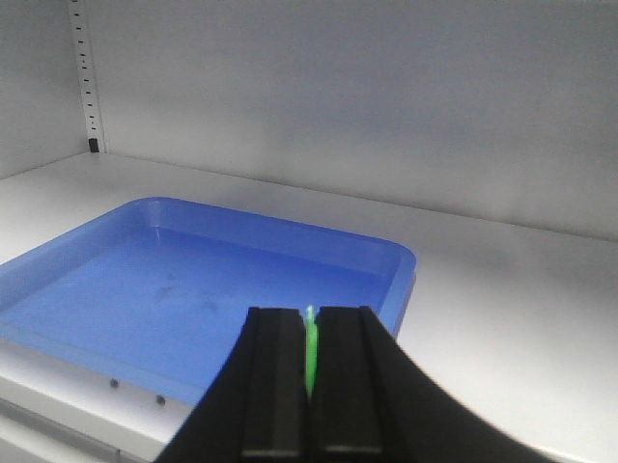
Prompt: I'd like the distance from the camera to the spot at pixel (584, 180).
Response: 0.561 metres.

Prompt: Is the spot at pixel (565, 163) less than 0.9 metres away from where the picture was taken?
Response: Yep.

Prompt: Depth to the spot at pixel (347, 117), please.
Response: 0.641 metres.

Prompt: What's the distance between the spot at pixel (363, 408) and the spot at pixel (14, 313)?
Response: 0.398 metres.

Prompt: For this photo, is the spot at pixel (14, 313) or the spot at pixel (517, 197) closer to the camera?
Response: The spot at pixel (14, 313).

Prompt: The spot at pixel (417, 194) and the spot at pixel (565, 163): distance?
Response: 0.175 metres.

